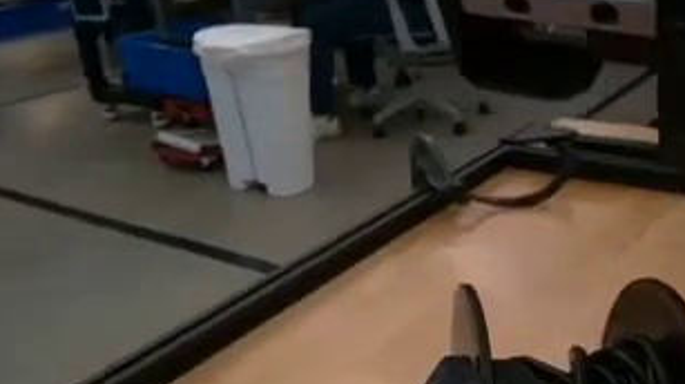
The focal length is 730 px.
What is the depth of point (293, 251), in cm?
246.4
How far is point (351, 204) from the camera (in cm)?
284.1
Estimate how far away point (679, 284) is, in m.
0.496
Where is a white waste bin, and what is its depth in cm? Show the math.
Location: (251, 52)
Edges: (215, 112), (309, 108)
Size in the image = √((309 − 215)² + (112 − 108)²) = 94 px
Actual size ≈ 37.0 cm
Distance from the camera = focal length × actual size / size in the image = 730 × 37.0 / 94 = 287.3 cm
